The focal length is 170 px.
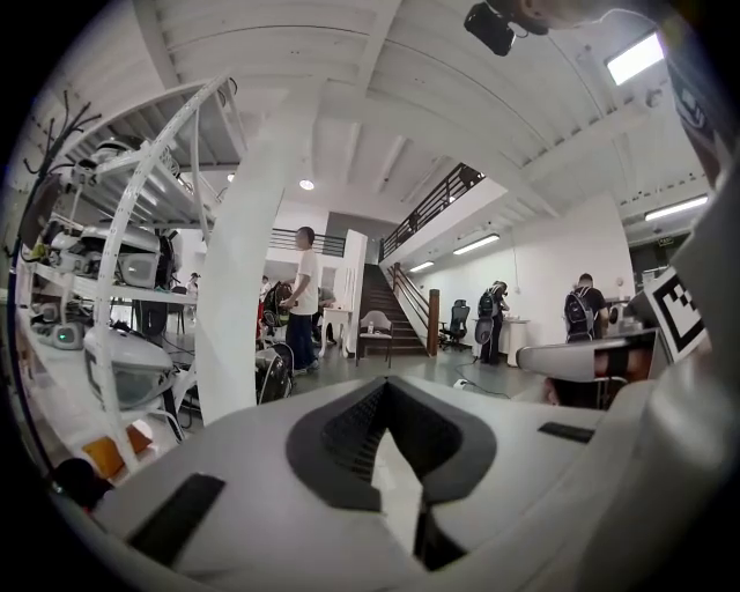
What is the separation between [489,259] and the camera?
121.50 inches

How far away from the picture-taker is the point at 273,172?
0.691 m

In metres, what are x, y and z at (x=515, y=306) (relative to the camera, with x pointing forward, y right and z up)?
(2.515, 2.323, -0.235)

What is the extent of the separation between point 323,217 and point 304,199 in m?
0.941

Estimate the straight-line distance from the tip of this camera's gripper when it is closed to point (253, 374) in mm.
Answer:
986

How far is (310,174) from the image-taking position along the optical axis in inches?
181.59

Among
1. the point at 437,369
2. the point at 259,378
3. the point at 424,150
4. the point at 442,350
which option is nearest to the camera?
the point at 259,378

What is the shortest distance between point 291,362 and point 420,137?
2.174 metres

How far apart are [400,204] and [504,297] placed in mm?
5173

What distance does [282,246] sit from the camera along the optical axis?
5127 millimetres

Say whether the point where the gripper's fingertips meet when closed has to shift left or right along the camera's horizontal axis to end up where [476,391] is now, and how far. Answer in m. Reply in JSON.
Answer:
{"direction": "right", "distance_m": 0.936}

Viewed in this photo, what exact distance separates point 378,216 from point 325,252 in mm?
2317

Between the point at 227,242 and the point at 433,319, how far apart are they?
112.83 inches

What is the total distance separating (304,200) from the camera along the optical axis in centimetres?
531.3

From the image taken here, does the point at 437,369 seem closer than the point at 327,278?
Yes

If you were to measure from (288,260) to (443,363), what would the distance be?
510.4 centimetres

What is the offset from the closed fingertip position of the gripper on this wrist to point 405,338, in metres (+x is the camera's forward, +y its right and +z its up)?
(2.940, 0.484, -0.755)

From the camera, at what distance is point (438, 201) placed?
3.231 meters

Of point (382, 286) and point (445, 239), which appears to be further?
point (382, 286)

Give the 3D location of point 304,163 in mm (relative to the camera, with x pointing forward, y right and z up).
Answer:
(4129, -2098, 3727)

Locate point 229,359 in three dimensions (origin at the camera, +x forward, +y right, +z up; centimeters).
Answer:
(58.6, -63.0, -28.1)

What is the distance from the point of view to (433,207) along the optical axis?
352.9cm

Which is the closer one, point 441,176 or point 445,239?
point 445,239

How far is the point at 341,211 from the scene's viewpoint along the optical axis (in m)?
5.643

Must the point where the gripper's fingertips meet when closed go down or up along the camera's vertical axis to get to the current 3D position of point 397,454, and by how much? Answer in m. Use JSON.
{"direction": "down", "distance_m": 0.946}

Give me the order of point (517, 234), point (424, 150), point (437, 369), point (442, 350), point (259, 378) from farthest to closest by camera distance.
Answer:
point (424, 150) → point (442, 350) → point (517, 234) → point (437, 369) → point (259, 378)

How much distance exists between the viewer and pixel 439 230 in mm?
2975
